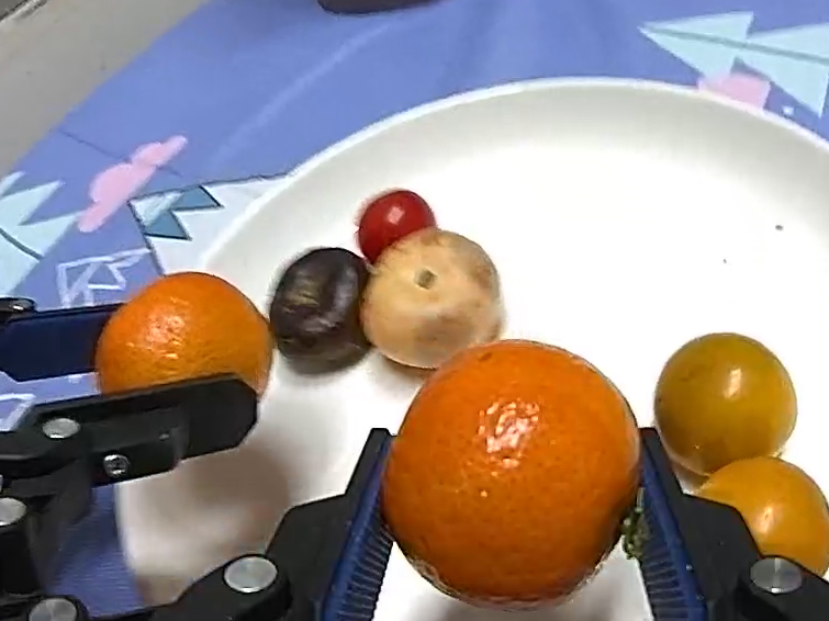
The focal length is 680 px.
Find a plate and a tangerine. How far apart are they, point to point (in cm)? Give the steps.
Plate: pixel (639, 219), depth ~ 24.8 cm
Tangerine: pixel (517, 448), depth ~ 9.4 cm
Offset across the image ~ 6.6 cm
Depth offset = 24.8 - 9.4 = 15.4 cm
Total distance = sqrt(offset across the image**2 + depth offset**2) = sqrt(6.6**2 + 15.4**2) = 16.8 cm
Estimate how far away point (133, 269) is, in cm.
30.3
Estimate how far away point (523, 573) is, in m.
0.089
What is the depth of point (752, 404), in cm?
15.5
